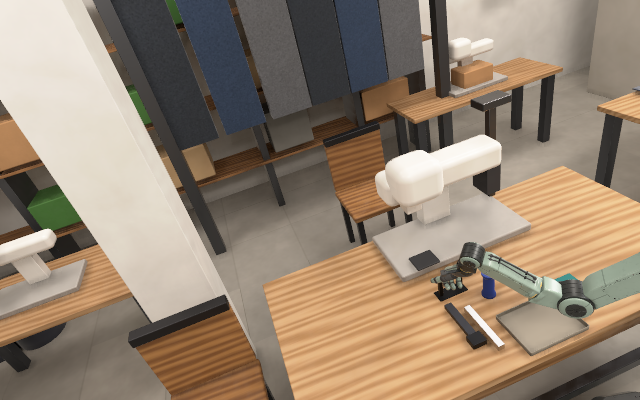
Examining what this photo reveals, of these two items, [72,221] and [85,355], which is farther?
[72,221]

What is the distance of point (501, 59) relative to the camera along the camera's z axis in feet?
16.00

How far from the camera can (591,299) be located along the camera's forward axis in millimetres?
1232

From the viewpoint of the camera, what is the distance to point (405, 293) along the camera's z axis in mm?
1870

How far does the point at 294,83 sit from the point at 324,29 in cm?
46.3

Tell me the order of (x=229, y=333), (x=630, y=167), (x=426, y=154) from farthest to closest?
(x=630, y=167) > (x=229, y=333) > (x=426, y=154)

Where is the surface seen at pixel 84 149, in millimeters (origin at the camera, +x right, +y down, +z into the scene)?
(-903, -194, 1544)

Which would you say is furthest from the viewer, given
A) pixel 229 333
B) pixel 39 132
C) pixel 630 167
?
pixel 630 167

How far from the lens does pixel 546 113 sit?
3872mm

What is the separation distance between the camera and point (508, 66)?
394.2 cm

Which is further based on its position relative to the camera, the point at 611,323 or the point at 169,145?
the point at 169,145

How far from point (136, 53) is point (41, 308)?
5.742 ft

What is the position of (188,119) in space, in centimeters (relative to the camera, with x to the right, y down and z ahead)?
(-101.0, -61.8, 309.2)

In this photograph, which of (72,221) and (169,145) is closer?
(169,145)

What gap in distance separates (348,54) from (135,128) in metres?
2.05

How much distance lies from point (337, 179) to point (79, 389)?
92.64 inches

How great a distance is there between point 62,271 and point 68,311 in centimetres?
41.1

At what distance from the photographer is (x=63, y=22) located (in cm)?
134.1

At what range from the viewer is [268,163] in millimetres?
3859

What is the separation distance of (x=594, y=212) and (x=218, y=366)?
202.5 cm

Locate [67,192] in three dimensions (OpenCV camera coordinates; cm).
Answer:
(-100.3, -3.0, 159.9)

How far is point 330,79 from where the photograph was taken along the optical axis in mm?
3283

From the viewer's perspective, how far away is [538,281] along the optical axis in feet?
4.26
